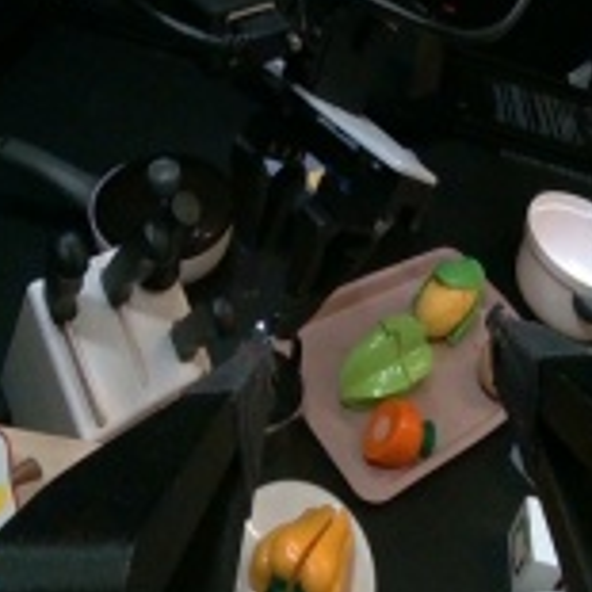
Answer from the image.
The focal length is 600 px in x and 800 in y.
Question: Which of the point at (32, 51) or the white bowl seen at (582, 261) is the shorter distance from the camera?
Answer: Should be the white bowl seen at (582, 261).

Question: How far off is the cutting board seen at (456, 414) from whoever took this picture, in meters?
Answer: The cutting board seen at (456, 414) sits about 0.43 meters away.

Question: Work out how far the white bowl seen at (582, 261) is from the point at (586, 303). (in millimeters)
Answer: Estimated: 41 millimeters.

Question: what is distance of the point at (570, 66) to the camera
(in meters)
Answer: Close to 0.75 meters.

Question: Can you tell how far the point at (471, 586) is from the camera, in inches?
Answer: About 14 inches from the camera.

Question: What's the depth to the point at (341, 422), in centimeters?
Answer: Close to 41 centimeters.

